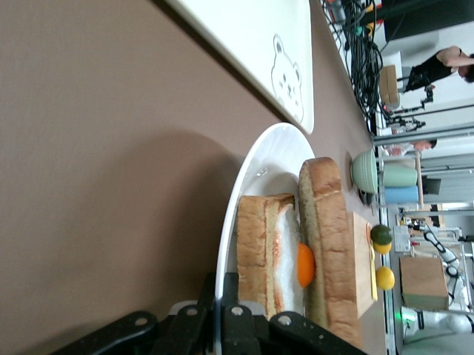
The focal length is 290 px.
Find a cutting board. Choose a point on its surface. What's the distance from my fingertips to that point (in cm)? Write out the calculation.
Where the fingertips would meet: at (221, 289), depth ≈ 16.4 cm
Cutting board: at (358, 223), depth ≈ 72.8 cm
Ahead = object depth − fingertip depth = 72.8 − 16.4 = 56.4 cm
Right of the fingertips ≈ 31.3 cm
Down from the fingertips ≈ 4.7 cm
Distance = √(ahead² + right² + down²) = √(56.4² + 31.3² + 4.7²) = 64.7 cm
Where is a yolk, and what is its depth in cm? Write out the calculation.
Position in the image: (306, 265)
Edges: (306, 245), (306, 286)
Apparent size = 286 − 245 = 41 px
True size ≈ 2.8 cm
Distance from the camera = focal length × true size / apparent size = 290 × 2.8 / 41 = 19.8 cm
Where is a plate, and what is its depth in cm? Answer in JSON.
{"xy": [270, 168], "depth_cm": 23.4}
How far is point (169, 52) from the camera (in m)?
0.20
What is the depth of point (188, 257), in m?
0.20
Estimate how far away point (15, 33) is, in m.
0.12
